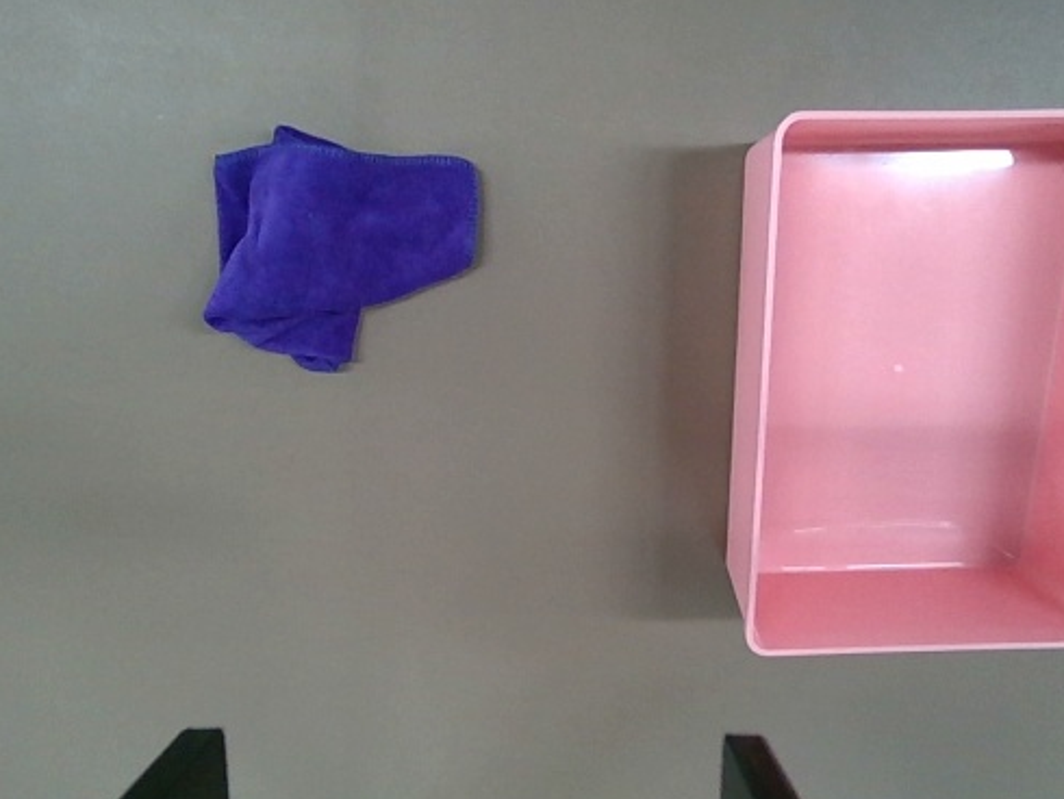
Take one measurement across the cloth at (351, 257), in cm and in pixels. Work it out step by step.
Actual size: about 15.5 cm
Endpoints: (217, 233), (454, 276)
Size in pixels = sqrt((454 - 217)^2 + (276 - 233)^2) = 241 px
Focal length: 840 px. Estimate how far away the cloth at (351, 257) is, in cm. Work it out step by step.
Distance = focal length * actual size / size in pixels = 840 * 15.5 / 241 = 54.0 cm
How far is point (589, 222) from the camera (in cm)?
54.8
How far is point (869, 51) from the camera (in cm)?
51.9
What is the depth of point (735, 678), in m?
0.644
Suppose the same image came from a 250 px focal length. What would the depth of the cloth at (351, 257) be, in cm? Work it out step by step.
Distance = focal length * actual size / size in pixels = 250 * 15.5 / 241 = 16.1 cm
